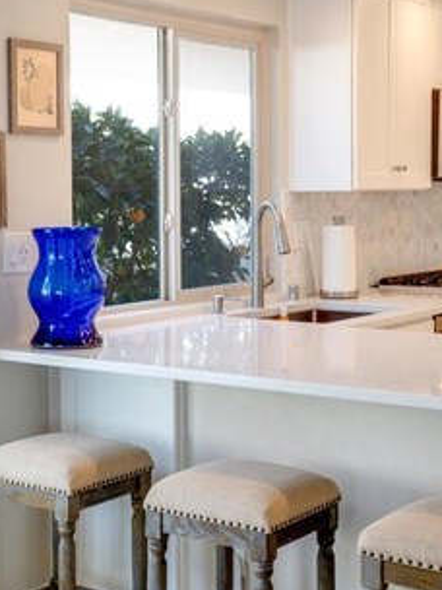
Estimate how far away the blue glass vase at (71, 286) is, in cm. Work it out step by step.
Edge pixels: (65, 226), (65, 349)
True size ≈ 35.8 cm
Size in the image = 349 - 226 = 123 px
Focal length ≈ 1120 px
Depth = focal length × true size / size in the image = 1120 × 35.8 / 123 = 326.0 cm
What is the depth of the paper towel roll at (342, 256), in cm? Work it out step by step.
Edge pixels: (339, 223), (339, 298)
True size ≈ 31.8 cm
Size in the image = 298 - 223 = 75 px
Depth = focal length × true size / size in the image = 1120 × 31.8 / 75 = 474.9 cm
